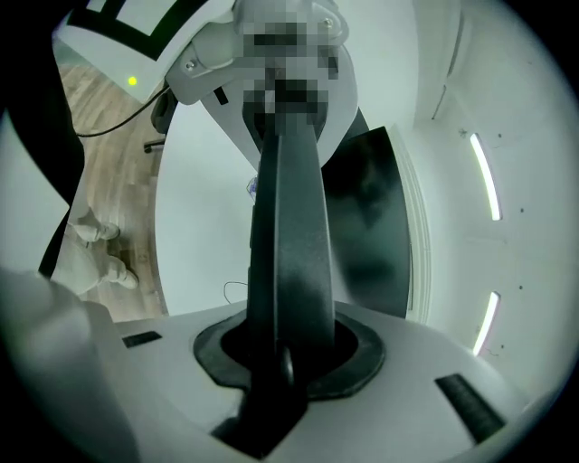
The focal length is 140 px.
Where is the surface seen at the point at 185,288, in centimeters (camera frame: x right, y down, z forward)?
(-26.9, 14.9, 27.6)

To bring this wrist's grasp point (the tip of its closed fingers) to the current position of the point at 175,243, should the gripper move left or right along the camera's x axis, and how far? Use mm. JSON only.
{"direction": "left", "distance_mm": 280}

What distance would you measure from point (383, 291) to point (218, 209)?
0.571 m

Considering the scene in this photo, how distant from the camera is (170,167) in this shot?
0.901 feet

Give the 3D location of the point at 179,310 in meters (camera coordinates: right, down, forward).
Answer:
(-0.279, 0.201, 0.252)

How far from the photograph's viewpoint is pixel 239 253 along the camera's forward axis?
42.5 centimetres

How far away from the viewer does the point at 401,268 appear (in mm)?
316

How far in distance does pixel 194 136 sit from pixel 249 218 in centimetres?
33.6

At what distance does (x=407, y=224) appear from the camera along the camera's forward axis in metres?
0.287

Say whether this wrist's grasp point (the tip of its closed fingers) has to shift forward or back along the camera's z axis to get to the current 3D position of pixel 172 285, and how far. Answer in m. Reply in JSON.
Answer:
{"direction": "forward", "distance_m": 0.147}

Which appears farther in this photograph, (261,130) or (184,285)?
(184,285)

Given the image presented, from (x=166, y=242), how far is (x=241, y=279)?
243 millimetres

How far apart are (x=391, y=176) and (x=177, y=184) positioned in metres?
0.548

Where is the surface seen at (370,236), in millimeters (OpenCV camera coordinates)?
(219, 19, 350)

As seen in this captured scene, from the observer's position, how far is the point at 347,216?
1.232ft

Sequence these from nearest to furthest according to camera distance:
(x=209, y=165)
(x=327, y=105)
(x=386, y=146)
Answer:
(x=327, y=105), (x=386, y=146), (x=209, y=165)

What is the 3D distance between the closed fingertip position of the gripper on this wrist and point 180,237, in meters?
0.331

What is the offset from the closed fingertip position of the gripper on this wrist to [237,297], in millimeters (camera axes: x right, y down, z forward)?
(-165, 163, 282)

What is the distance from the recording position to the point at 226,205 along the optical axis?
409mm

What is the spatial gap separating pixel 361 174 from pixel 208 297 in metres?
0.530

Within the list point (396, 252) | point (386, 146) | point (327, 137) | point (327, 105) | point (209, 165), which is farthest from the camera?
point (209, 165)

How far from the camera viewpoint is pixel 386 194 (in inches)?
11.79

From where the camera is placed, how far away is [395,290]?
0.335 meters

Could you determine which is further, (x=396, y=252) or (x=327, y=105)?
(x=396, y=252)

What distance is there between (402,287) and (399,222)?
0.651 ft

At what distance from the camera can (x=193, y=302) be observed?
284 mm
